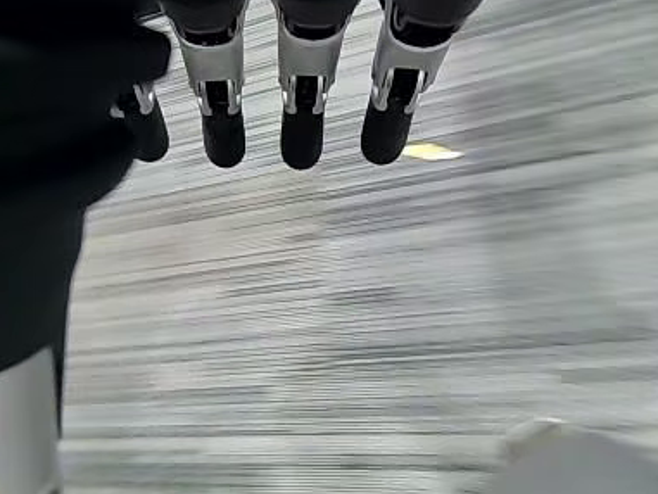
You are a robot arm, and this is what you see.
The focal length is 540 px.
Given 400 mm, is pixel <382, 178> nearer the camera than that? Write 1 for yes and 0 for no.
0

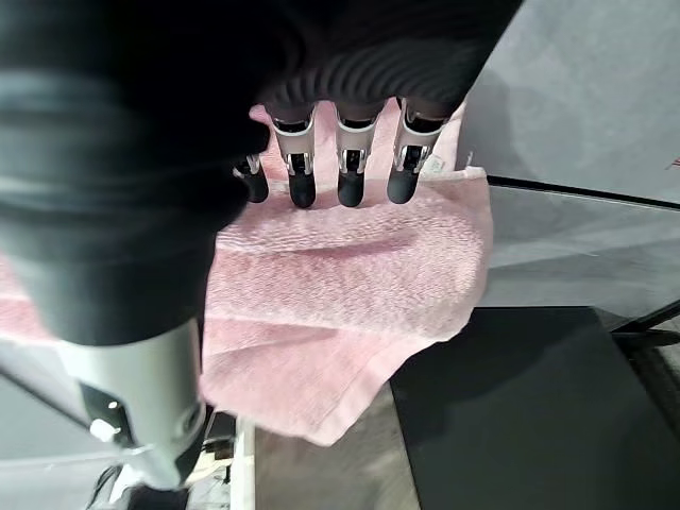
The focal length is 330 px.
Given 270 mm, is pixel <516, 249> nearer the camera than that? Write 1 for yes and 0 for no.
0

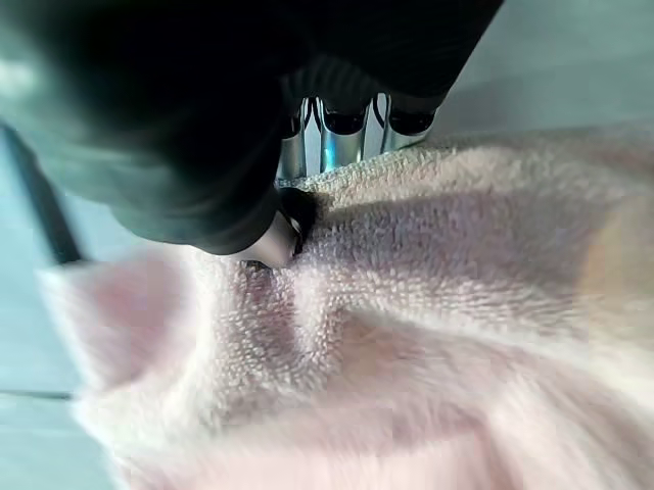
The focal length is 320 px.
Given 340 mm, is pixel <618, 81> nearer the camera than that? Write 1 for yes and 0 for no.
1

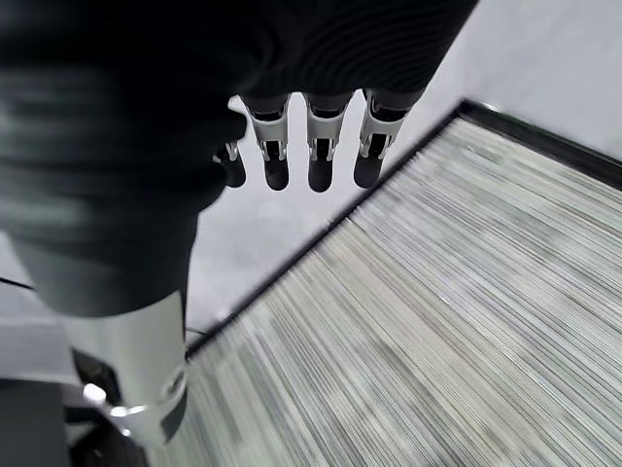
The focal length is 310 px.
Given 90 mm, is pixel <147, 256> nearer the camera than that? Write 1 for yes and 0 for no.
1

